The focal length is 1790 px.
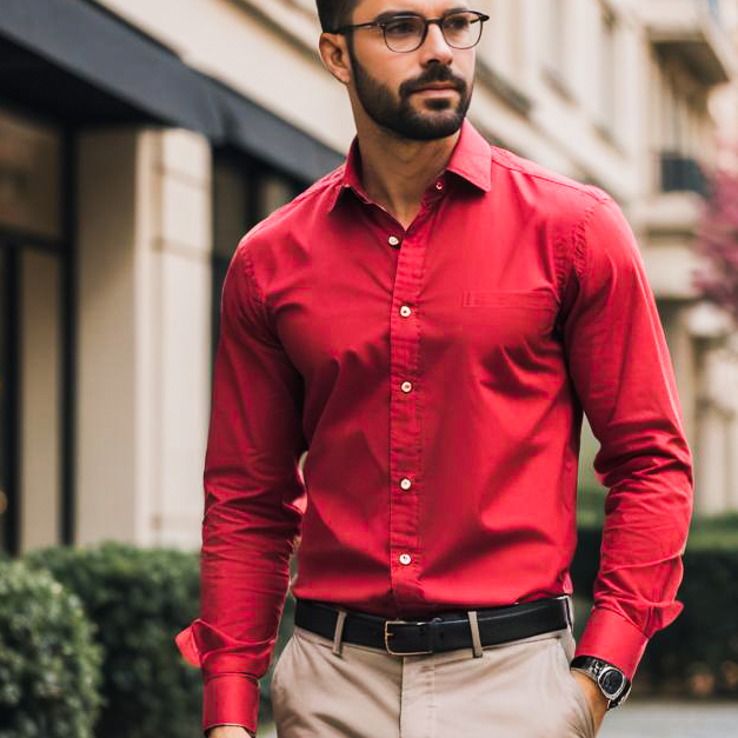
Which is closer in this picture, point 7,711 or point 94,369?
point 7,711

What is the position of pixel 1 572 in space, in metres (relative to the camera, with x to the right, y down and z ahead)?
(-1.49, 0.83, 7.30)

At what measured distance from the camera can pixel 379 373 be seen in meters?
2.97

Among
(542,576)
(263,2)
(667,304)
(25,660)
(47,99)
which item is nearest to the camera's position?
(542,576)

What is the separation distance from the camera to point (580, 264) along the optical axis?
2958 millimetres

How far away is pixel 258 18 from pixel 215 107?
6.88ft

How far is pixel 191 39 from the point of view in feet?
40.4

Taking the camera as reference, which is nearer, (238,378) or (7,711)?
(238,378)

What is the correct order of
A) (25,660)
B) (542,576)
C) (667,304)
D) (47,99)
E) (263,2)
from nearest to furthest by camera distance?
1. (542,576)
2. (25,660)
3. (47,99)
4. (263,2)
5. (667,304)

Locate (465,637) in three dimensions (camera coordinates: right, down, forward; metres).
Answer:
(0.16, 0.43, 2.87)

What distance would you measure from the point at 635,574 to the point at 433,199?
72cm

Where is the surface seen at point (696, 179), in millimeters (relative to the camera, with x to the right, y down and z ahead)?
(5776, -3344, 31693)

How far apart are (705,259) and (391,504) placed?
21.3 m

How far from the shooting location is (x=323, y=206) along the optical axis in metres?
3.16

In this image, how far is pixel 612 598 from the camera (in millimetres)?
2865

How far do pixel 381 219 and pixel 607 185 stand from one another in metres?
24.9

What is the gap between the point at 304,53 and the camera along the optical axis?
1455 centimetres

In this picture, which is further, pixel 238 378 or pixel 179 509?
pixel 179 509

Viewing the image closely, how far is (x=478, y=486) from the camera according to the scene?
9.51ft

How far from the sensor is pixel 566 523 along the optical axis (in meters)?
3.01

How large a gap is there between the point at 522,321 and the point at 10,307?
8474mm

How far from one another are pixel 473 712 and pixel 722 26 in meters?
32.9

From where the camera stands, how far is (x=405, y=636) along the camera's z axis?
2896 millimetres
